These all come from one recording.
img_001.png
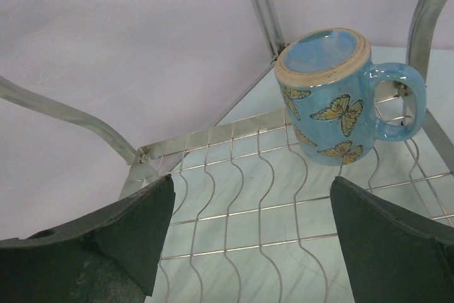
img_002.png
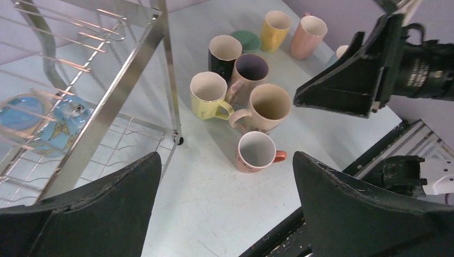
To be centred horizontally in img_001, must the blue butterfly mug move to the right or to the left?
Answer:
left
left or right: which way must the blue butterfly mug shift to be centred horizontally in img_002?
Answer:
right
